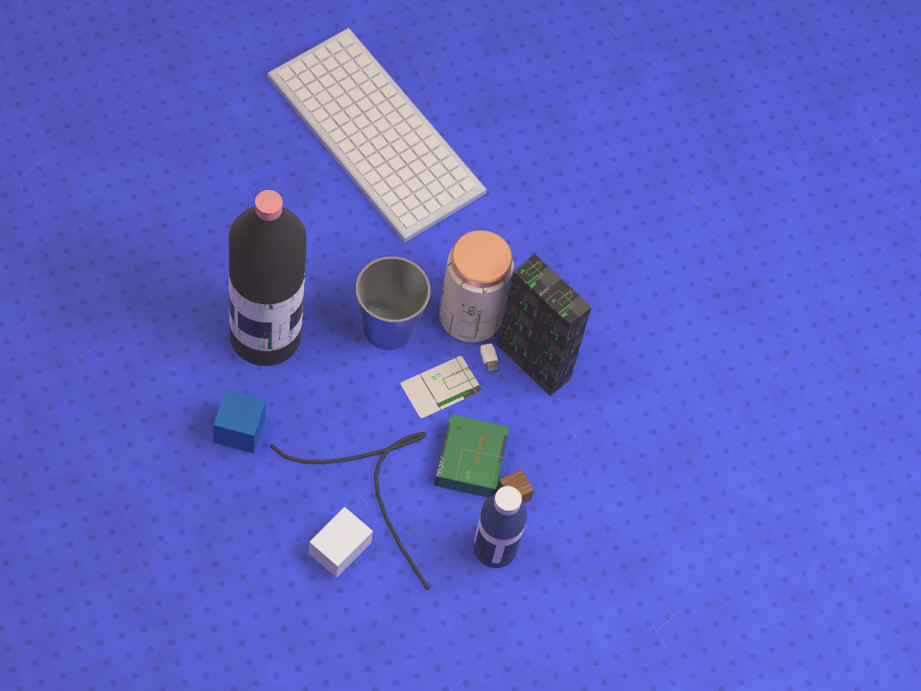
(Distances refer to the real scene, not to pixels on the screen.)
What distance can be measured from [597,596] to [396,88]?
73.2 centimetres

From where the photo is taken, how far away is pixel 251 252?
2.512m

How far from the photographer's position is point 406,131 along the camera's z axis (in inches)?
113.47

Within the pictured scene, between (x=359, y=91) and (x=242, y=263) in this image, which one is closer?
(x=242, y=263)

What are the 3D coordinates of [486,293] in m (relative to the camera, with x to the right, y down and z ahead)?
(0.031, -0.062, 2.652)

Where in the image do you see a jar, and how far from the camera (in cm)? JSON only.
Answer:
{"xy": [476, 286], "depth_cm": 264.4}

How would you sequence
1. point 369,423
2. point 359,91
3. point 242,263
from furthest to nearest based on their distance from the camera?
point 359,91 → point 369,423 → point 242,263

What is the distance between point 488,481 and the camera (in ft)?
8.697

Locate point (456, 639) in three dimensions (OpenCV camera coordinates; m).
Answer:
(-0.005, 0.339, 2.585)

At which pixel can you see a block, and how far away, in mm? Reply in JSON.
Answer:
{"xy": [341, 541], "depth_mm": 2591}

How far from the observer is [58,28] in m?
2.929

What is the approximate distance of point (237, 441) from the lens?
2654 mm

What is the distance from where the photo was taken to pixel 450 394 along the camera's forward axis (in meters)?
2.730

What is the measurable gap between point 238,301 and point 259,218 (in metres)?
0.162

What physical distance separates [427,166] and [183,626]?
2.236ft

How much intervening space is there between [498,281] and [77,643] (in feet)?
2.100

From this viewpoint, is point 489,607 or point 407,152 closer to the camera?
point 489,607

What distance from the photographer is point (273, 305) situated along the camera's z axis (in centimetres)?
259.4

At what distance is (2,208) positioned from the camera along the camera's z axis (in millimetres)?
2796
